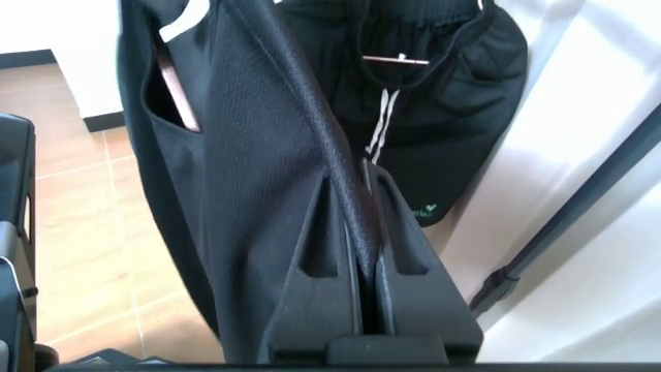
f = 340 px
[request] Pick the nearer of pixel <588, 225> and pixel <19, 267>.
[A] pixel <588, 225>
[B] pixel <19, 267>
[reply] [B]
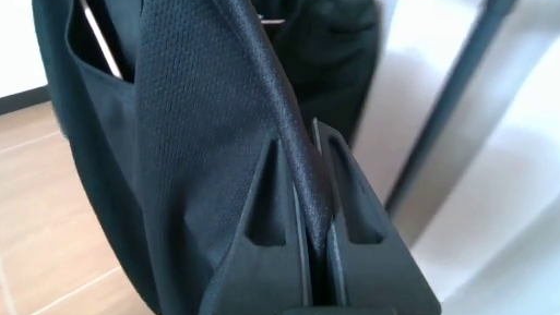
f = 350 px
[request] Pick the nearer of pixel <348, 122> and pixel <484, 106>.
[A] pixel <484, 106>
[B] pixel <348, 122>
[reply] [A]
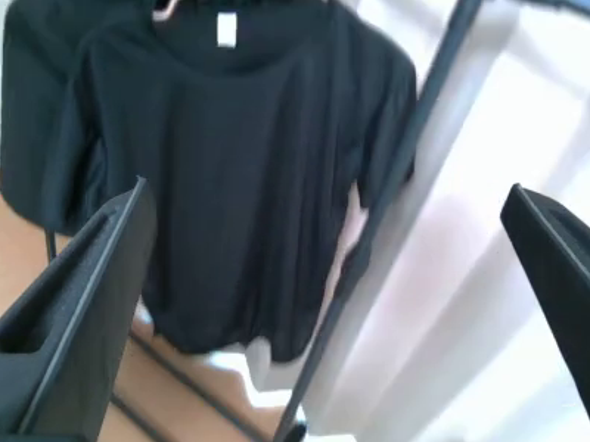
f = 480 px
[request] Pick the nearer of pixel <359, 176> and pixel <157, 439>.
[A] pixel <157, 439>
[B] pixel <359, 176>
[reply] [B]
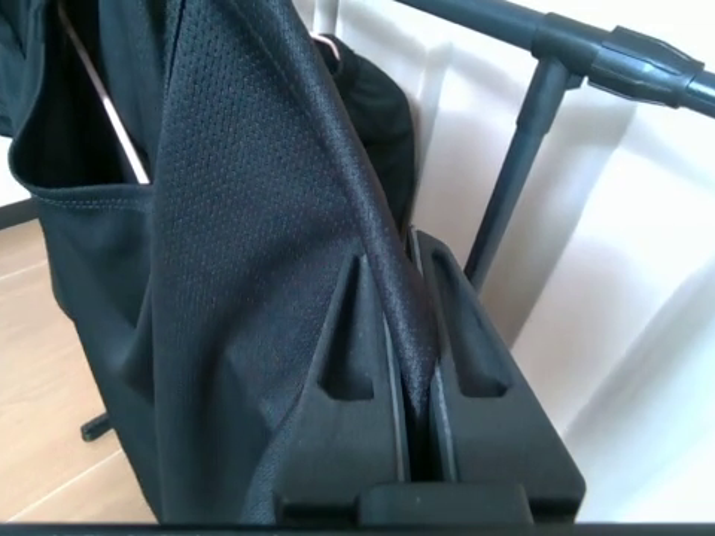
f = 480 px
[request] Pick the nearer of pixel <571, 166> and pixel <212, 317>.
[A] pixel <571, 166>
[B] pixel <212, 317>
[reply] [B]
